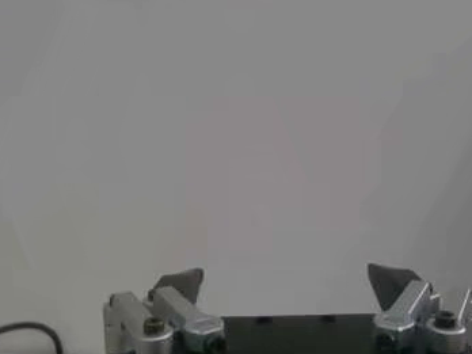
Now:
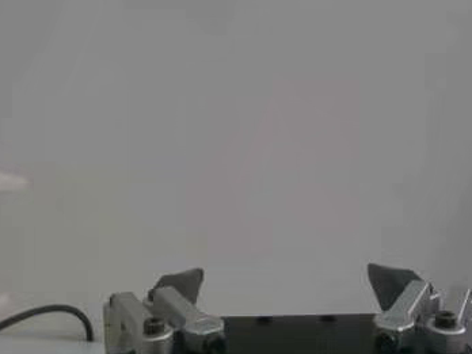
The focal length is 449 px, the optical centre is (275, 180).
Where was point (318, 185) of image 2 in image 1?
[284, 201]
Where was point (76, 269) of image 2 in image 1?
[45, 286]
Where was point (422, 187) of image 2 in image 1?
[386, 203]
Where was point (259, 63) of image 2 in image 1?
[226, 83]
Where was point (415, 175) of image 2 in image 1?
[379, 192]
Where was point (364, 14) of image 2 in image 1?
[329, 35]
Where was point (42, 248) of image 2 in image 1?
[12, 266]
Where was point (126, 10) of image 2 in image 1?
[95, 32]
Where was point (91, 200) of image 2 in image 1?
[60, 218]
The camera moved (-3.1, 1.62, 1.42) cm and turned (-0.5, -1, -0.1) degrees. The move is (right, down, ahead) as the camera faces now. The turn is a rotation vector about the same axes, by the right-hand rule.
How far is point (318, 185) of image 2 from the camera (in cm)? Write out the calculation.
Same point in image 1: (284, 201)
Lens distortion: small
Without the rotation = (284, 201) rotated by (0.5, 1, 0.1) degrees = (292, 197)
Disparity in x = 292 - 318 = -26 px
Pixels from centre = 292 - 275 = 17 px
Depth = (focal length · move right - pixels from centre · move ahead) / disparity = (449 · (-3.1) - 17 · 1.42) / (-26) = (-1391.9 - 24.14) / (-26) = -1416.04 / (-26) = 54.5 cm
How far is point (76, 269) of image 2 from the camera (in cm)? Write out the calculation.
Same point in image 1: (45, 286)
Lens distortion: small
Without the rotation = (45, 286) rotated by (0.5, 1, 0.1) degrees = (55, 281)
Disparity in x = 55 - 76 = -21 px
Pixels from centre = 55 - 275 = -220 px
Depth = (focal length · move right - pixels from centre · move ahead) / disparity = (449 · (-3.1) - (-220) · 1.42) / (-21) = (-1391.9 - (-312.4)) / (-21) = -1079.5 / (-21) = 51.4 cm
